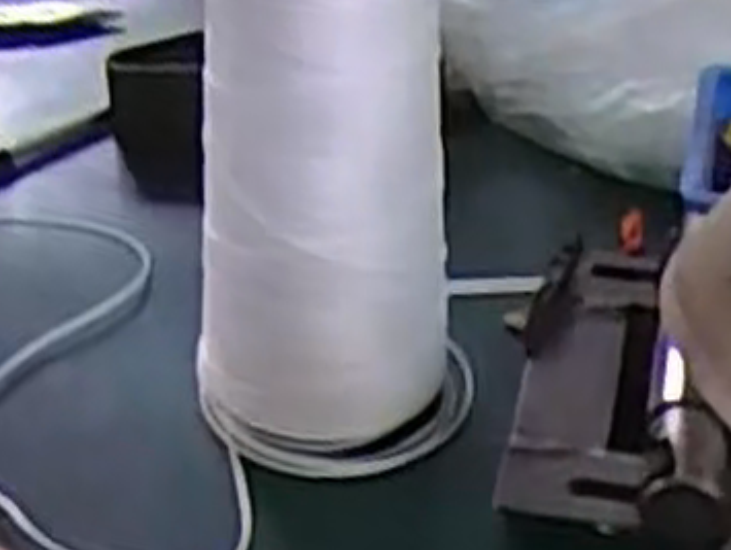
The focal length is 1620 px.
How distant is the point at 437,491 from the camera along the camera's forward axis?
1.686 feet

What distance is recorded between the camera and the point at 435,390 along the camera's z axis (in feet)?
1.735

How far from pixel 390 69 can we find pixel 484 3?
0.659ft

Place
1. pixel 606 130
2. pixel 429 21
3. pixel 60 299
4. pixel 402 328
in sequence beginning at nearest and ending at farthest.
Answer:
pixel 429 21, pixel 402 328, pixel 60 299, pixel 606 130

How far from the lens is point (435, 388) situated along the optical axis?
52.9 centimetres

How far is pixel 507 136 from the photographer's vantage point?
68.3 centimetres

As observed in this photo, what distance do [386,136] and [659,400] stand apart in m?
0.114

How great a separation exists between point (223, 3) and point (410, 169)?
0.070 meters

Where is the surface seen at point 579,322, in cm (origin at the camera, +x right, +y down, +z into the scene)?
(7.1, 1.6, 53.9)

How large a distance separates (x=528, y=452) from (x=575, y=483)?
0.067 feet

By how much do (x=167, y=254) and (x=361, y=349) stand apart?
14.0cm

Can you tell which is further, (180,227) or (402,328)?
(180,227)

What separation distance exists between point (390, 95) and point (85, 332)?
0.172 metres

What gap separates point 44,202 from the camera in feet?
2.102

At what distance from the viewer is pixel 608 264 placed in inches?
22.26

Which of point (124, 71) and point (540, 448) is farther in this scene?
point (124, 71)

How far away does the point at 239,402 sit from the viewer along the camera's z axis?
1.719ft

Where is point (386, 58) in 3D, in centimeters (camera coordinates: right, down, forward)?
(0.6, -5.8, 43.9)

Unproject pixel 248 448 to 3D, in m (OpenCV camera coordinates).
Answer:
(-0.038, 0.056, 0.522)

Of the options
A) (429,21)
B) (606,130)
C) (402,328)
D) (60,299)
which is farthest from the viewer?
(606,130)

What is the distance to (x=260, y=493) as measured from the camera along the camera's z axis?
51.9 centimetres

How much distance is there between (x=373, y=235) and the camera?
47.5 cm

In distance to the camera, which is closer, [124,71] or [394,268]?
[394,268]
